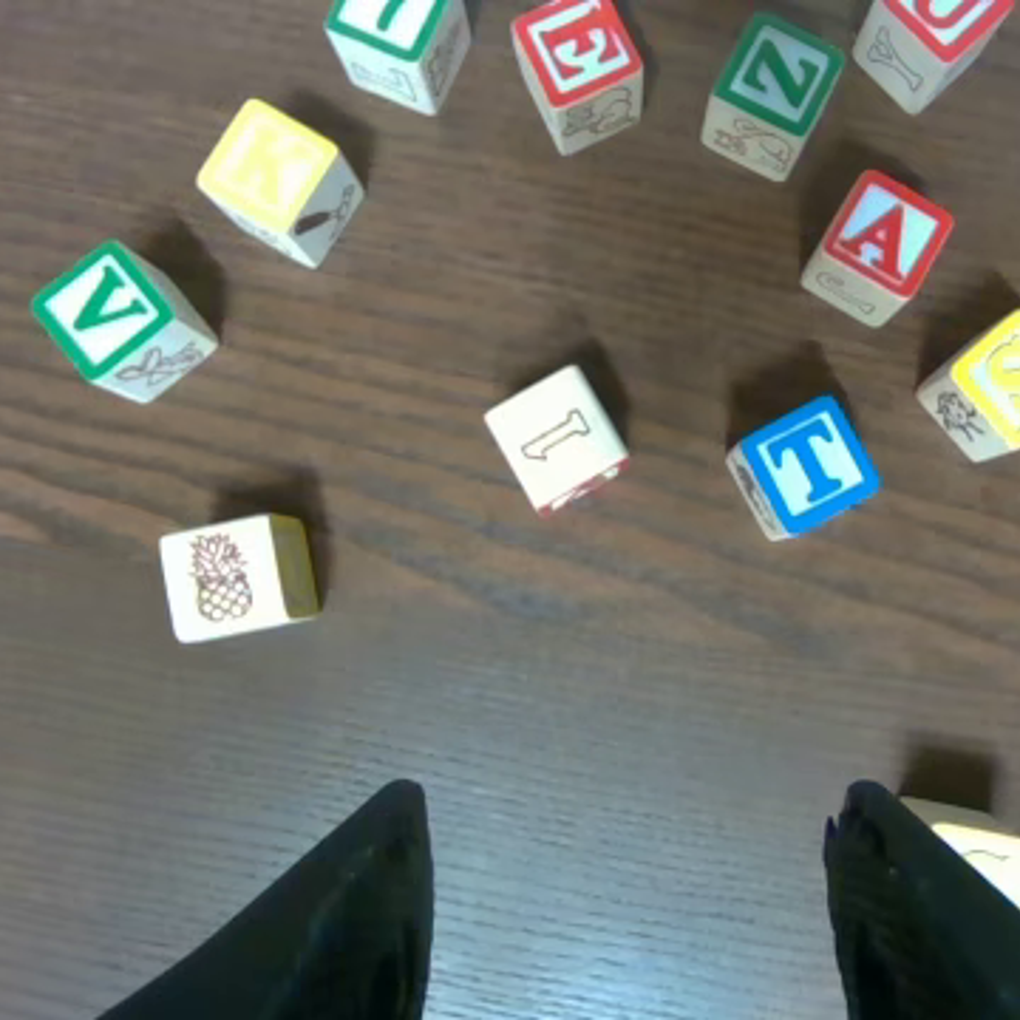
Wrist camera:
A caption banner slides in from one edge of the photo. From which edge, bottom or top, must it come to cover the yellow block at (267, 165) before the pineapple block at (236, 562)?
Answer:
top
Reading the picture downward from its upper edge, which comes last, the yellow block at (267, 165) or the pineapple block at (236, 562)?
Answer:
the pineapple block
